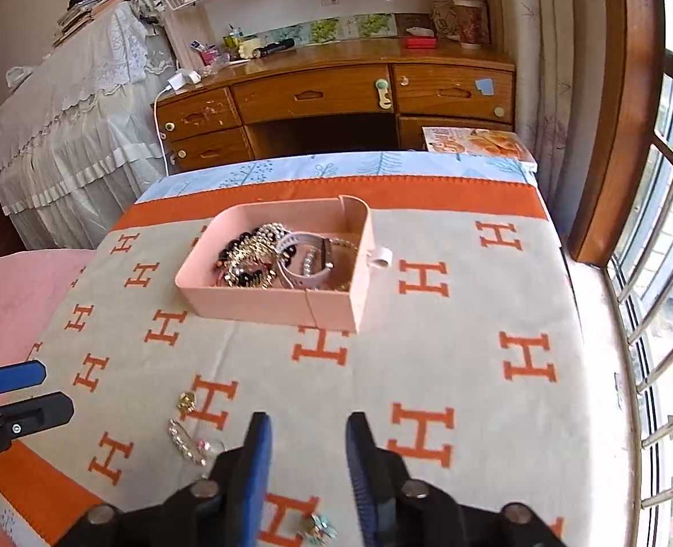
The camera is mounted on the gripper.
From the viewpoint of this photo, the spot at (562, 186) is 0.83 meters away.
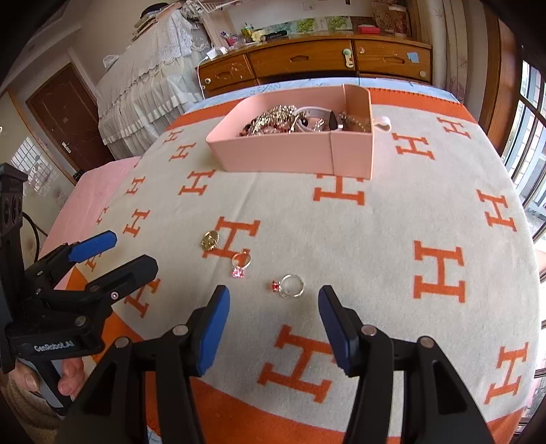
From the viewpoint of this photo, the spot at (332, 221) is 0.16 meters away.
